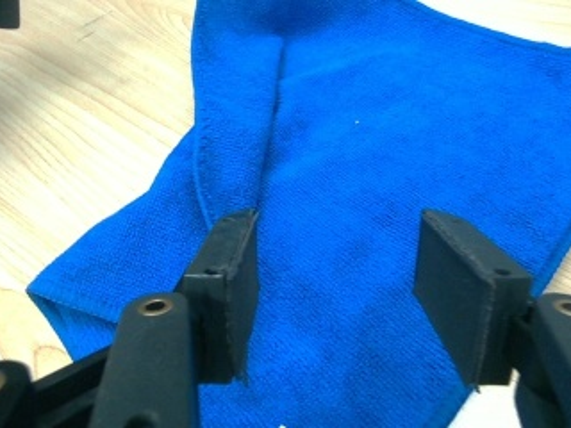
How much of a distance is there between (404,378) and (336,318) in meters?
0.034

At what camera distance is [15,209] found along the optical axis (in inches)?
9.27

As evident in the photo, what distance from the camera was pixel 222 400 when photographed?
14.9 centimetres

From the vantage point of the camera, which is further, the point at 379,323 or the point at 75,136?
the point at 75,136

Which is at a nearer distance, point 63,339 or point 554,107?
point 63,339

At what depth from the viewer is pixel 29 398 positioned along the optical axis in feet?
0.184

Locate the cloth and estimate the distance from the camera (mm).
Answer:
[391, 134], 215 mm

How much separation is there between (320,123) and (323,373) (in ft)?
0.457

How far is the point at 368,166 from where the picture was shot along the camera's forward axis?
20.4cm

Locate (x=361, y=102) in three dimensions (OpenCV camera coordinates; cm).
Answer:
(4.6, -6.8, 23.3)

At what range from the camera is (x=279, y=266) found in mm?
178

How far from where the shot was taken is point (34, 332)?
183mm

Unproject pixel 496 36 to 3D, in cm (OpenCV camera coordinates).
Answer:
(13.4, -11.2, 23.7)

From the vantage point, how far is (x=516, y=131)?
0.654ft

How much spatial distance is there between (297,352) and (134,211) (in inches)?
3.83

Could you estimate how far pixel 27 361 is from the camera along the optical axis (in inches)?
6.90

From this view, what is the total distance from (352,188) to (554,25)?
0.635ft

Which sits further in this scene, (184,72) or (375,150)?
(184,72)
